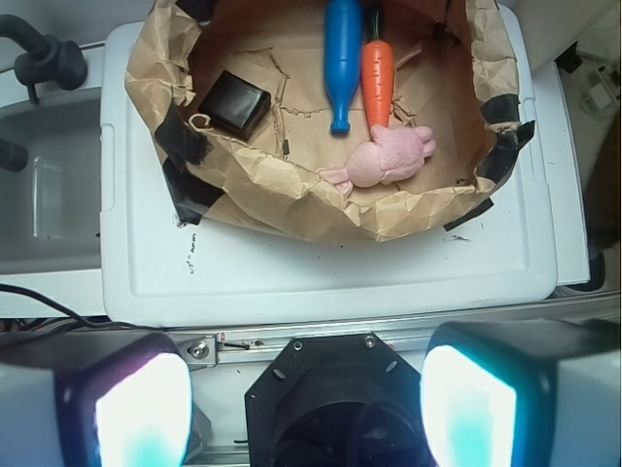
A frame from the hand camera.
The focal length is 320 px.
[INFO] point <182, 227> depth: 29cm.
[INFO] real distance the white counter @ <322, 272> to point <539, 309>: 20cm.
[INFO] the white counter @ <322, 272> distance to camera: 28cm.
[INFO] estimated depth of point <218, 258>: 28cm.
[INFO] est. distance point <487, 230> to point <230, 96>: 26cm.
